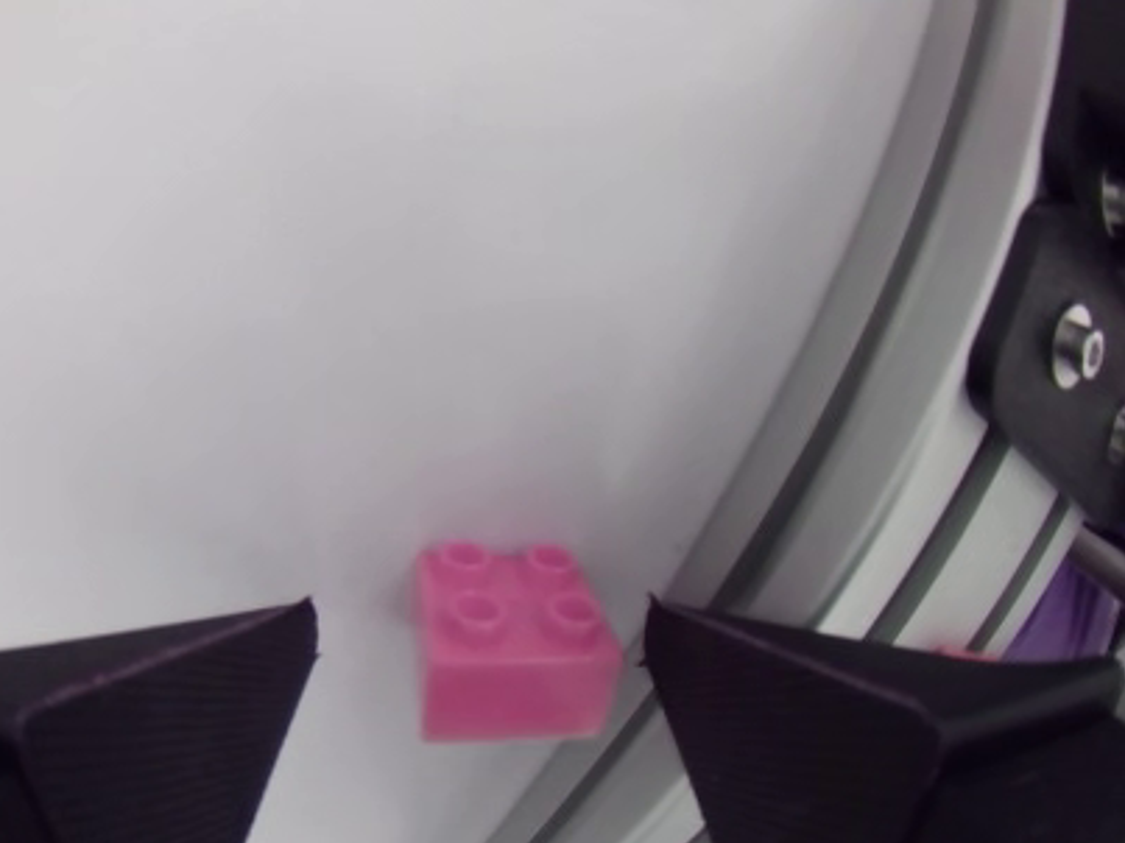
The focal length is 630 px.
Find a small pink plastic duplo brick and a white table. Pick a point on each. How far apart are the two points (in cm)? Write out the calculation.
Small pink plastic duplo brick: pixel (512, 640), depth ~ 9.6 cm
White table: pixel (171, 277), depth ~ 9.3 cm
Gap across the image ~ 8.1 cm
Depth gap = 9.6 - 9.3 = 0.3 cm
Distance = sqrt(gap across the image**2 + depth gap**2) = sqrt(8.1**2 + 0.3**2) = 8.1 cm
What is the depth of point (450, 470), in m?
0.11
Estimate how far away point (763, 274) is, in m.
0.11
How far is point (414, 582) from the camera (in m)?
0.12
